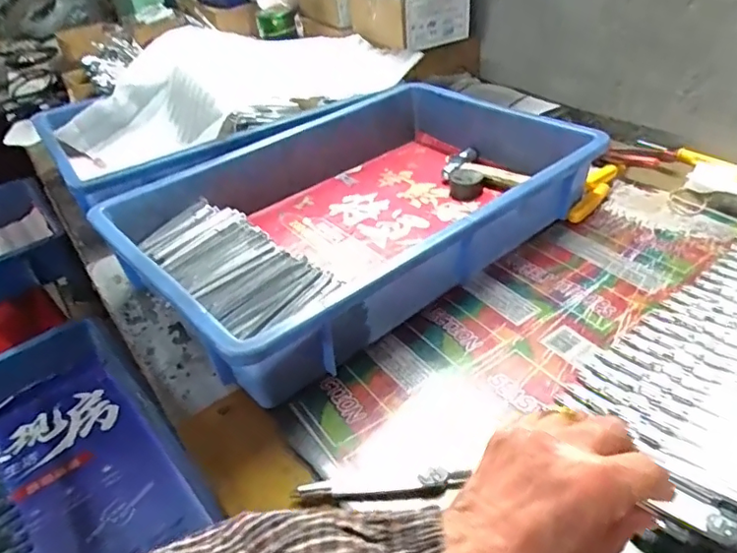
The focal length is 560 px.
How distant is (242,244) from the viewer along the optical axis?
503 millimetres

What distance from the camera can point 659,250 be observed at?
0.52 meters

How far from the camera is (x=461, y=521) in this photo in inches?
9.74

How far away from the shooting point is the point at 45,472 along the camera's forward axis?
591mm

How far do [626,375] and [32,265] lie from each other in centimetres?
79.1

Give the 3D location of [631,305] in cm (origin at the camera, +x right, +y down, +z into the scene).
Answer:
(22.2, 2.4, 46.5)

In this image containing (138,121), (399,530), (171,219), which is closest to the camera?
(399,530)

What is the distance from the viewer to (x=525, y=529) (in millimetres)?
229

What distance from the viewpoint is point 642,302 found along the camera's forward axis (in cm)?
46.7

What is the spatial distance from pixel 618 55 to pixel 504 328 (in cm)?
42.2

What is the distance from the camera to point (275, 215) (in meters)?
0.64

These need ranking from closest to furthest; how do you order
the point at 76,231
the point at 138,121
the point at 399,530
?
the point at 399,530
the point at 76,231
the point at 138,121

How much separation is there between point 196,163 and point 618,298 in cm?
44.0

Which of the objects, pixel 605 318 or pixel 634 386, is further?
pixel 605 318

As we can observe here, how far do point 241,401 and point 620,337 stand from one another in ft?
0.98

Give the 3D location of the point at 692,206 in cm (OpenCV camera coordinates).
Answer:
(33.8, -7.3, 57.4)

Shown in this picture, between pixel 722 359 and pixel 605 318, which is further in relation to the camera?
pixel 605 318

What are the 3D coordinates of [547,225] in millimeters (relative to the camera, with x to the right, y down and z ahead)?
(181, -51, 560)

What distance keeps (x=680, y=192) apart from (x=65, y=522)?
71.4 cm

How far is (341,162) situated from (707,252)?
0.44 m

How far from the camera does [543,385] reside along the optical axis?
0.41 m

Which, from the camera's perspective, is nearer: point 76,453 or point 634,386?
point 634,386

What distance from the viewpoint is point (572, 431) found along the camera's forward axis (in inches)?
10.15
